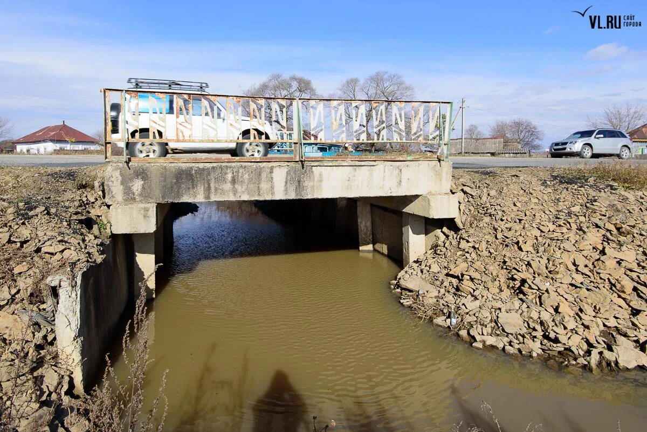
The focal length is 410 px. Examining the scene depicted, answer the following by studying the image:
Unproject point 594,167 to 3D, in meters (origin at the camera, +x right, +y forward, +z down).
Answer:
(6.81, 10.32, -1.22)

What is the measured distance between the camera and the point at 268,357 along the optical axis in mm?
6203

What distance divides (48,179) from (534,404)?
29.0 ft

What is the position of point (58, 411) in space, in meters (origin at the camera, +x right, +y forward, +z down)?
(-2.50, 3.88, 1.84)

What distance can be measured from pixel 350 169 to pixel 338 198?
7030 millimetres

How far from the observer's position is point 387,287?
930 centimetres

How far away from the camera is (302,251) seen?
502 inches

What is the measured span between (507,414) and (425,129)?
5696mm

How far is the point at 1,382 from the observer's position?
3734 mm

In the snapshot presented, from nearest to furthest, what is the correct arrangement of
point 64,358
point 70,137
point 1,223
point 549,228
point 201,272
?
point 64,358 → point 1,223 → point 549,228 → point 201,272 → point 70,137

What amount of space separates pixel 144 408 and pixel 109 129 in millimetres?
4574

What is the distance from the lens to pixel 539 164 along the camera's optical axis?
14195 millimetres

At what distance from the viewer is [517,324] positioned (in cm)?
647

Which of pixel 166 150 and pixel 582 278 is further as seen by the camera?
pixel 166 150

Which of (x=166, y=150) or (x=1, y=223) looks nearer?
(x=1, y=223)

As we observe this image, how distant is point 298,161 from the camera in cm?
796

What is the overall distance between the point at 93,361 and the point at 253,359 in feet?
6.92

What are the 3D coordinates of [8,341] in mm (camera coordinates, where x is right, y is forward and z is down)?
(-3176, 4156, 1268)

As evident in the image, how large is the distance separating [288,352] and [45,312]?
3301 millimetres

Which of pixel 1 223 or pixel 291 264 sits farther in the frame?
pixel 291 264

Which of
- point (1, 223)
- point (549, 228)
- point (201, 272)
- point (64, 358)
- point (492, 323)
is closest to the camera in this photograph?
point (64, 358)

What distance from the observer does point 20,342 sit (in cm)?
416

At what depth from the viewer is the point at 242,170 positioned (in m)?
7.69
